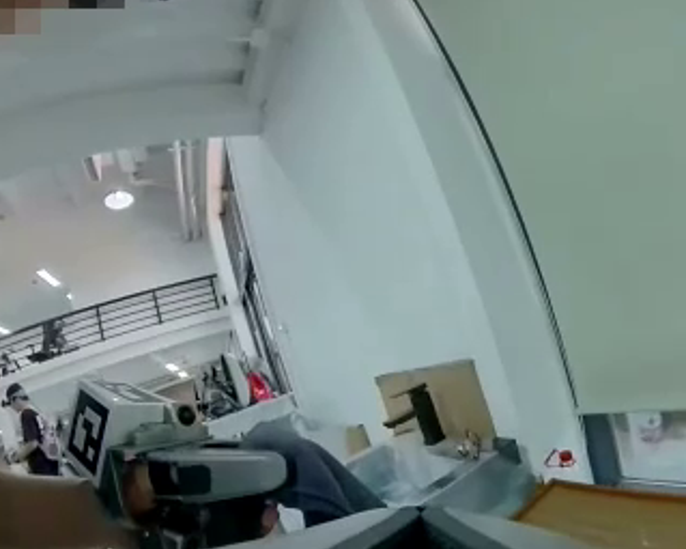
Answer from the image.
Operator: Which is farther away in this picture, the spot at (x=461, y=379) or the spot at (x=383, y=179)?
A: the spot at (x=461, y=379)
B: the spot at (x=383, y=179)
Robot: B
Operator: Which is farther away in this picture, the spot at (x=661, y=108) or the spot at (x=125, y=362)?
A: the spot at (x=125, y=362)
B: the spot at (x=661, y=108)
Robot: A
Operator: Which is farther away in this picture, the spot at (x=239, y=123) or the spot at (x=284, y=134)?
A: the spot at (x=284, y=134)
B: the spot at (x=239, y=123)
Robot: B
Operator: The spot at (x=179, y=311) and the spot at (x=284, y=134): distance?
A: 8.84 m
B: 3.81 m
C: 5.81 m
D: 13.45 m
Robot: C
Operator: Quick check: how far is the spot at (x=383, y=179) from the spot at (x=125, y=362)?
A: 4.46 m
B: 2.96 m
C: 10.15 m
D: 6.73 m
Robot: D
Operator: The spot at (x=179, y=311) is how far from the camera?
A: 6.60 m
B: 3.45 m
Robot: A
